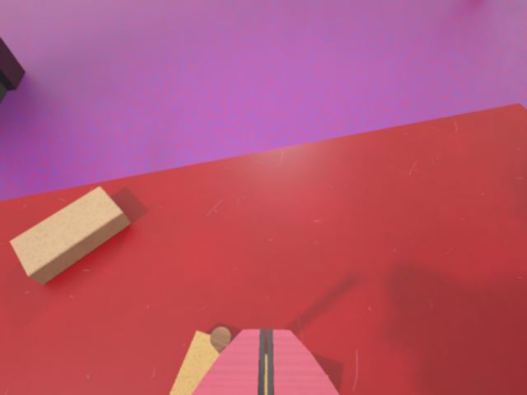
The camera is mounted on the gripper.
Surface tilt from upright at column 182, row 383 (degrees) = 90
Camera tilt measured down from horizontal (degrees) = 52
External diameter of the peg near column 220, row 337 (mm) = 7
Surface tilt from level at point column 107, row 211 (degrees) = 0
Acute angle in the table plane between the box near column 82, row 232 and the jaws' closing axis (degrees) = 46
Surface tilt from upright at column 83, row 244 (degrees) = 1
